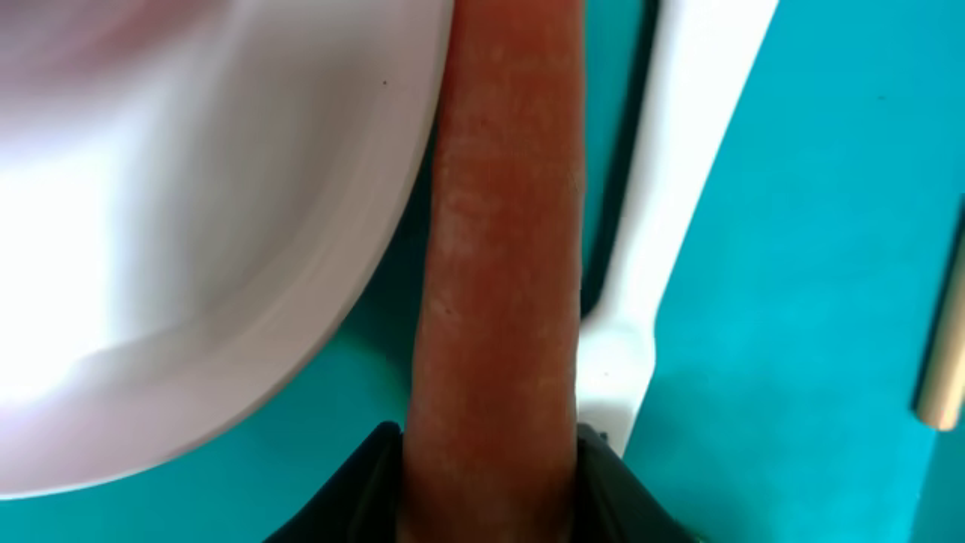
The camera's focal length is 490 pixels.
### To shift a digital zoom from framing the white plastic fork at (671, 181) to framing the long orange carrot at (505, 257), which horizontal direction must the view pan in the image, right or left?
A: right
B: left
B

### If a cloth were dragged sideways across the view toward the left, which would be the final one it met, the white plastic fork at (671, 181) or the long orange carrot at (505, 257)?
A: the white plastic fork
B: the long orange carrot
B

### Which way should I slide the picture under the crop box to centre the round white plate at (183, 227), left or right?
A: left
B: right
B

